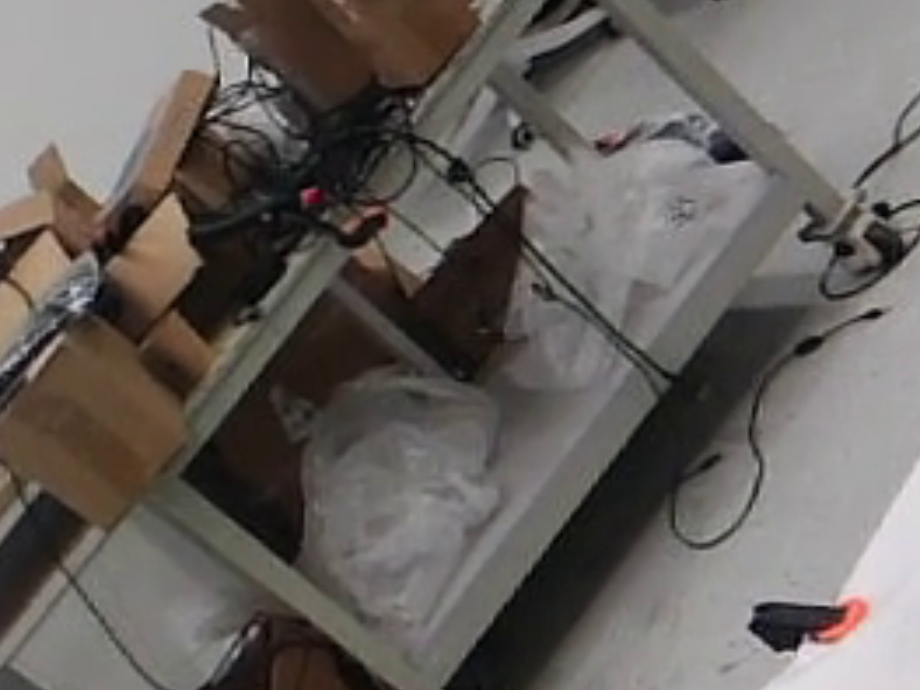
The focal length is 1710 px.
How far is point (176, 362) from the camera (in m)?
2.038
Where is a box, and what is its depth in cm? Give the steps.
Location: (89, 429)
Endpoints: (31, 374), (156, 477)
Span in the image = √((156 − 31)² + (477 − 374)²) = 162 px
Actual span ≈ 18.4 cm
Distance from the camera = focal length × actual span ÷ span in the image = 1710 × 18.4 ÷ 162 = 194.2 cm
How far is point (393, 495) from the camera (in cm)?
231.5
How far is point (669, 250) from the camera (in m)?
2.198
